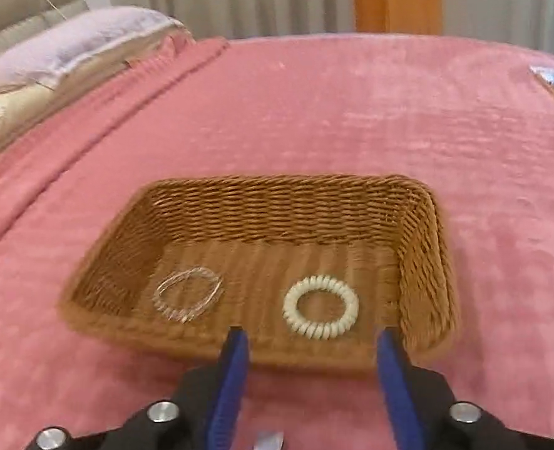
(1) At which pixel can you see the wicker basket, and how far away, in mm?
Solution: (416, 240), 298 millimetres
